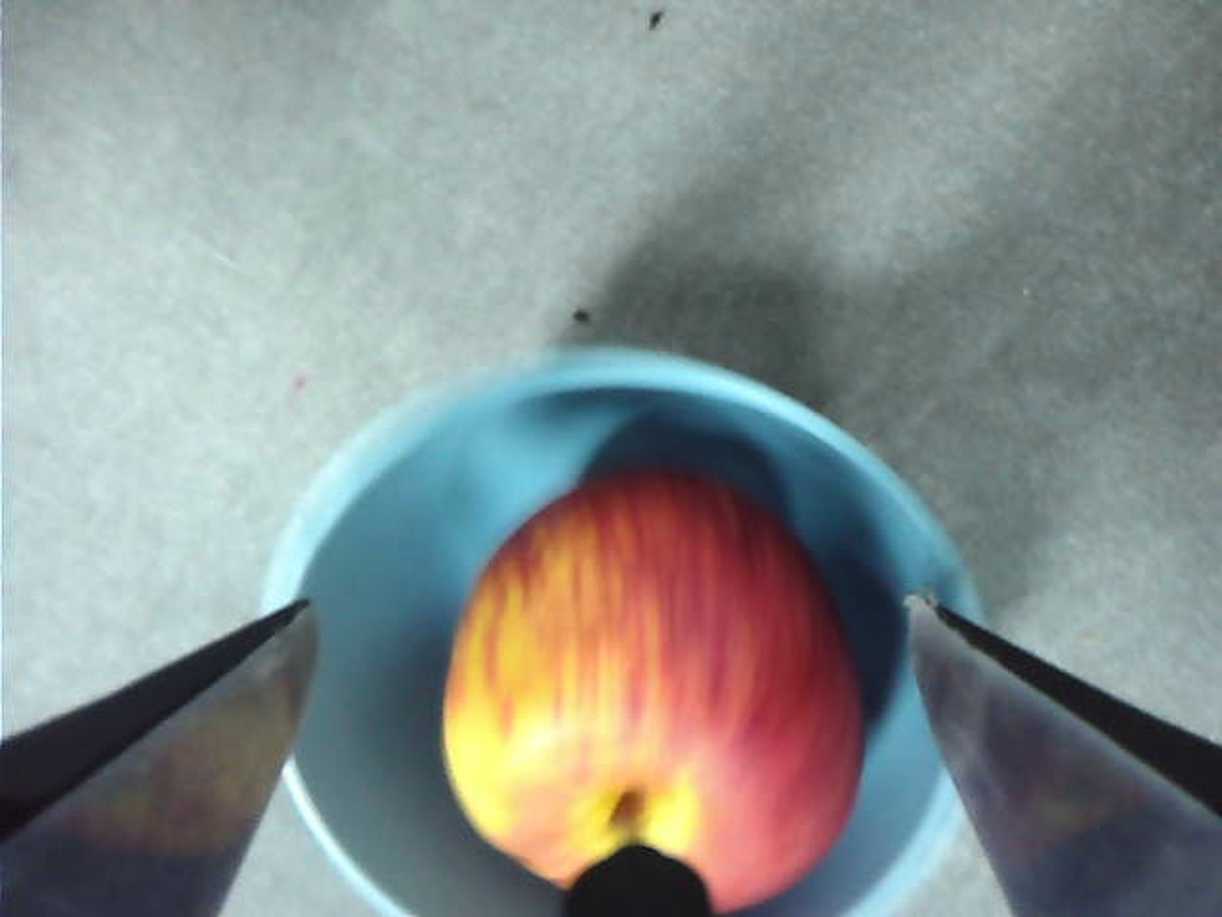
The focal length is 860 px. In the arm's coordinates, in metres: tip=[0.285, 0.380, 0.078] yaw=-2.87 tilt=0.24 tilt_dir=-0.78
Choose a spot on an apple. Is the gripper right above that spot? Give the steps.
Apple: at (652, 686)
Spot straight below the gripper: (625, 622)
Offset right in the image ≈ 0.005 m
Offset up in the image ≈ -0.010 m
Image right, in the arm's axes = (cos(yaw), sin(yaw)) = (cos(-2.87), sin(-2.87)) = (-0.963, -0.268)
Image up, in the arm's axes = (-sin(yaw), cos(yaw)) = (0.268, -0.963)
Move = offset right × image right + offset up × image up = 0.005 × (-0.963, -0.268) + (-0.010) × (0.268, -0.963) = (-0.007, 0.008) m
Target = tip + move = (0.285, 0.380) + (-0.007, 0.008) = (0.278, 0.388) m
Distance to move = √((-0.007)² + 0.008²) = 0.011 m
Lined up (within 0.02 m)? 0.011 < 0.02, so yes
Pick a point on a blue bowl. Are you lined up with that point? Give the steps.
Blue bowl: at (388, 543)
Spot straight below the gripper: (625, 622)
Offset right in the image ≈ -0.050 m
Offset up in the image ≈ 0.003 m
Image right, in the arm's axes = (cos(yaw), sin(yaw)) = (cos(-2.87), sin(-2.87)) = (-0.963, -0.268)
Image up, in the arm's axes = (-sin(yaw), cos(yaw)) = (0.268, -0.963)
Move = offset right × image right + offset up × image up = -0.050 × (-0.963, -0.268) + 0.003 × (0.268, -0.963) = (0.049, 0.011) m
Target = tip + move = (0.285, 0.380) + (0.049, 0.011) = (0.334, 0.391) m
Distance to move = √(0.049² + 0.011²) = 0.050 m
Lined up (within 0.02 m)? 0.050 ≥ 0.02, so no
